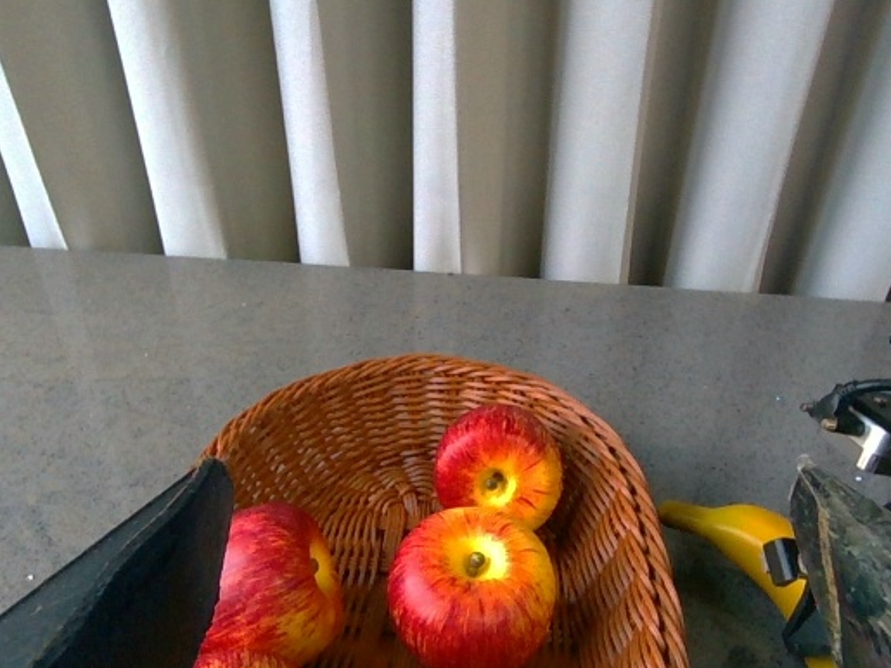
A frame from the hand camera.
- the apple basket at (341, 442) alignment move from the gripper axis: Left 0.070m, then down 0.198m.
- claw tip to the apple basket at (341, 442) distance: 0.335m.
